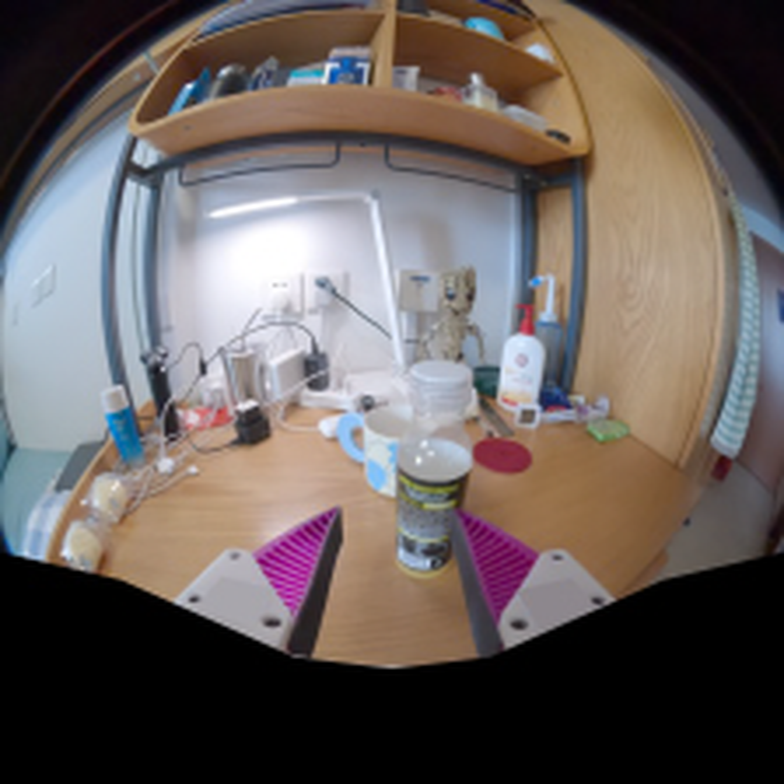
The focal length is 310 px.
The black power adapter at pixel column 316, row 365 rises 3.7 in from the table.
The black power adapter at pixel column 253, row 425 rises 2.2 in from the table.
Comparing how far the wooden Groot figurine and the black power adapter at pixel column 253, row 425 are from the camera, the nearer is the black power adapter.
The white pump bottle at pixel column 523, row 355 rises 5.8 in from the table.
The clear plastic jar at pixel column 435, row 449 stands 7.3 in high.
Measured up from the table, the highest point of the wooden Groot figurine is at 9.2 in.
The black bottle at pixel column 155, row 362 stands 6.0 in high.
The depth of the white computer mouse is 18.2 in.
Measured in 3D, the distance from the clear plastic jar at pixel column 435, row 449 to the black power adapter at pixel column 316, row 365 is 15.5 in.
